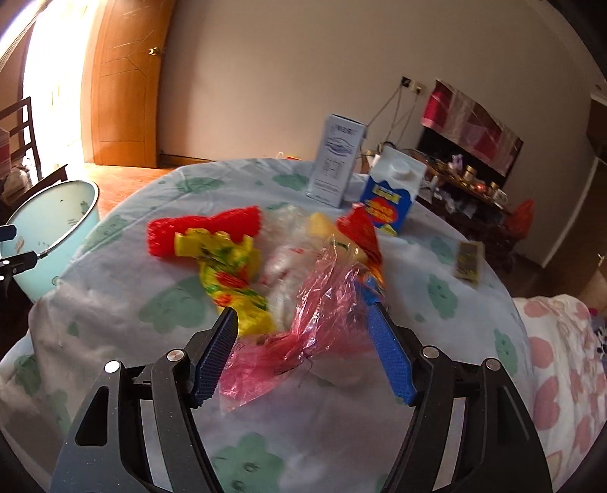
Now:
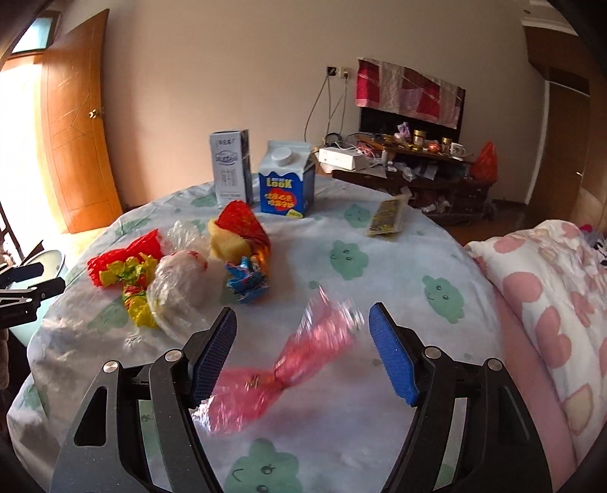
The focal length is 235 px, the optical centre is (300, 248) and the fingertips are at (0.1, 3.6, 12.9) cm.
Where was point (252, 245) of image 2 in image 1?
[369, 260]
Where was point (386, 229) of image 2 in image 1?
[472, 275]
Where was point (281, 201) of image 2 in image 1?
[380, 212]
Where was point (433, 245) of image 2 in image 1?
[500, 301]
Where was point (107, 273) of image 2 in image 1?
[187, 244]
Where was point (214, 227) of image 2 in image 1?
[330, 227]
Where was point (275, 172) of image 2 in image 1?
[388, 183]
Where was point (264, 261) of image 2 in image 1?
[382, 281]
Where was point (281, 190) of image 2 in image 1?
[385, 201]
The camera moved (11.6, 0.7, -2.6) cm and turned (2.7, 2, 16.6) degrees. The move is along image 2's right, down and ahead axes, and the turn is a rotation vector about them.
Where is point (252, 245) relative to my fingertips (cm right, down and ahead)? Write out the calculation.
Same point in image 1: (369, 260)
Lens distortion: small
Without the rotation = (369, 260) rotated by (-2.7, -2, -16.6) degrees = (363, 252)
Parallax in x = 363 - 252 = 111 px
Pixels from centre = 363 - 300 = 63 px
Depth = (focal length * move right - pixels from centre * move ahead) / parallax = (235 * 11.6 - 63 * (-2.6)) / 111 = (2726 - (-163.8)) / 111 = 2889.8 / 111 = 26.0 cm
Right of the camera = (x - centre x) * depth / focal length = (252 - 300) * 26.0 / 235 = -5.3 cm
Down from the camera = (y - centre y) * depth / focal length = (245 - 248) * 26.0 / 235 = -0.3 cm
Offset = (right, down, depth) - fingertips = (-5.3, -0.3, 26.0) - (0.1, 3.6, 12.9) = (-5.4, -3.9, 13.1) cm
Would closing now pinch that exact spot? no
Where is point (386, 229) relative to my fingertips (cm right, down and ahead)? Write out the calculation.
Same point in image 1: (472, 275)
Lens distortion: too large to triangulate
Depth ≈ 29.2 cm
Right of the camera ≈ 11.3 cm
Down from the camera ≈ -2.6 cm
Offset = (right, down, depth) - fingertips = (11.3, -2.6, 29.2) - (0.1, 3.6, 12.9) = (11.2, -6.2, 16.3) cm
Would closing now pinch that exact spot? no
